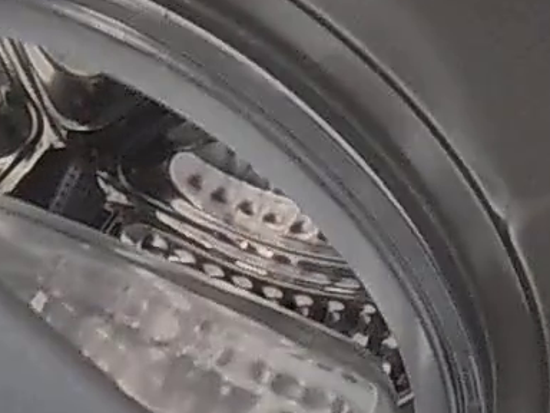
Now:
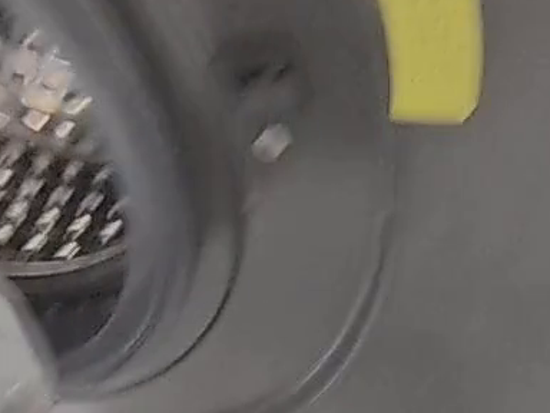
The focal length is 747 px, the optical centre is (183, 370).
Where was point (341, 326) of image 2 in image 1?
out of view
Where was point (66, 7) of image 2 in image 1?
[394, 244]
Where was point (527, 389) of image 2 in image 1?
out of view
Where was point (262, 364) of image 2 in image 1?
out of view
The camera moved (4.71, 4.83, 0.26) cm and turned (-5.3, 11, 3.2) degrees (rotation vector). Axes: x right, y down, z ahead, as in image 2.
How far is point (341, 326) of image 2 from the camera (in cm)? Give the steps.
In image 1: out of view, so can't triangulate
Estimated depth ≈ 25.7 cm
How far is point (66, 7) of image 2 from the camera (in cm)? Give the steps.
In image 1: (394, 244)
Lens distortion: too large to triangulate
Estimated depth ≈ 18.1 cm
